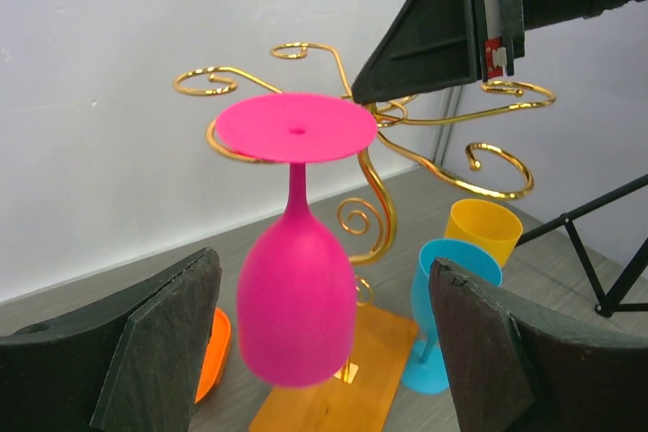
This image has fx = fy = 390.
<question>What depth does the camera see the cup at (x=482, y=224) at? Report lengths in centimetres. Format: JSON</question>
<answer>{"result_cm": 49.6}</answer>
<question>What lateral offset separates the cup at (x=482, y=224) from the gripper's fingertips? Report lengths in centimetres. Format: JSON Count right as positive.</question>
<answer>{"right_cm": 19.6}</answer>
